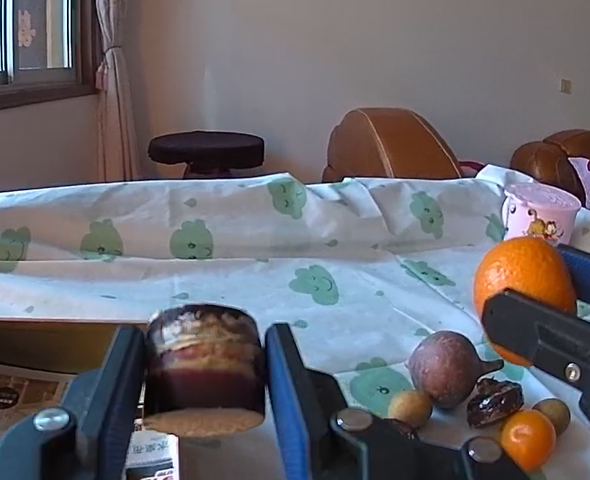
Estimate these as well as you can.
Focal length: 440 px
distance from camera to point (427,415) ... 0.8 feet
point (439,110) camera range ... 8.1 feet
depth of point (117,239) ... 1.3 feet
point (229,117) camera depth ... 8.2 feet
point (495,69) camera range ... 7.8 feet
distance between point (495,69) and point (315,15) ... 3.8 feet
